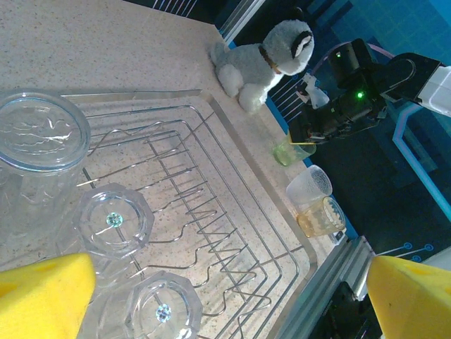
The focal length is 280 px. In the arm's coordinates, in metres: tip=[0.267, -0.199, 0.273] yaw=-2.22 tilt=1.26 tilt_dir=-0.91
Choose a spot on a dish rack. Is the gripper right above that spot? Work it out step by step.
Dish rack: at (171, 146)
Spot straight below the gripper: below the picture
Offset right in the picture ≈ 0.071 m
Offset up in the picture ≈ 0.299 m
Picture right, in the arm's axes = (cos(yaw), sin(yaw)) = (cos(-2.22), sin(-2.22)) = (-0.605, -0.797)
Picture up, in the arm's axes = (-sin(yaw), cos(yaw)) = (0.797, -0.605)
Move = offset right · picture right + offset up · picture up = 0.071 · (-0.605, -0.797) + 0.299 · (0.797, -0.605) = (0.195, -0.237) m
Goal = tip + move = (0.267, -0.199) + (0.195, -0.237) = (0.462, -0.436) m
Length of the move = √(0.195² + (-0.237)²) = 0.307 m
Lined up (within 0.02 m)? 0.307 ≥ 0.02, so no
